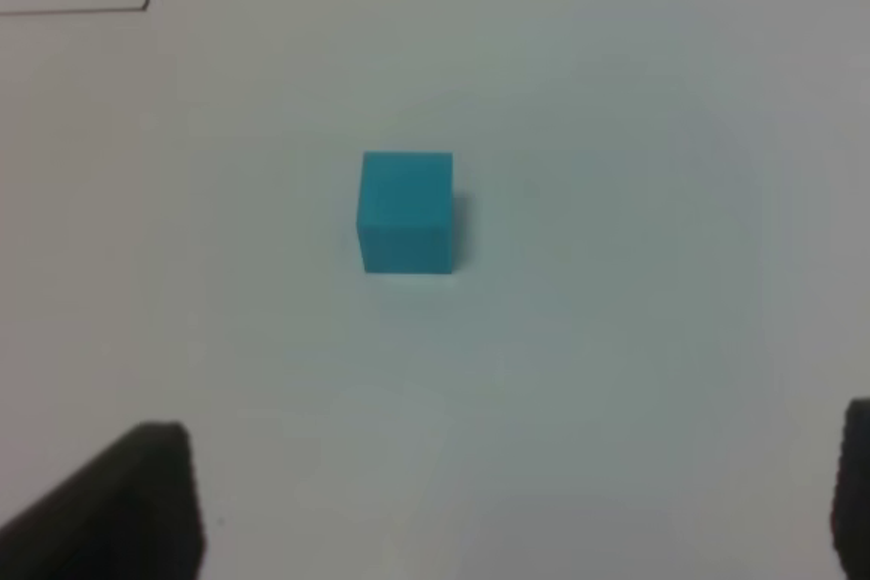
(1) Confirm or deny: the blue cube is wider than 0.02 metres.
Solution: yes
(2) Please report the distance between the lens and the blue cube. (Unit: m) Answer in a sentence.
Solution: From where the picture was taken, the blue cube is about 0.358 metres away.
